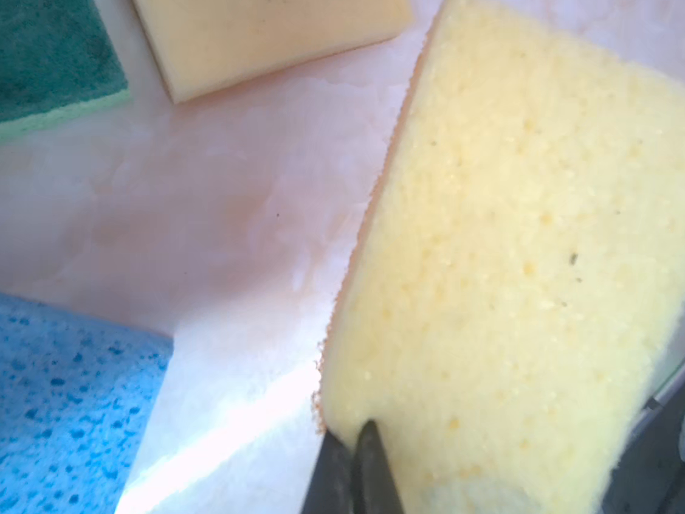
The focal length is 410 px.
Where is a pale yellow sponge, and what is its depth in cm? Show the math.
Pixel: (552, 202)
Edges: (358, 244), (654, 364)
Size in pixels = sqrt((654 - 358)**2 + (364 - 244)**2) = 319 px
Physical size ~ 6.8 cm
Distance from the camera = focal length * physical size / size in pixels = 410 * 6.8 / 319 = 8.7 cm
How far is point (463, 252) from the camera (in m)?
0.08
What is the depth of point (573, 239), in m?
0.08
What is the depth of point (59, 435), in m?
0.14
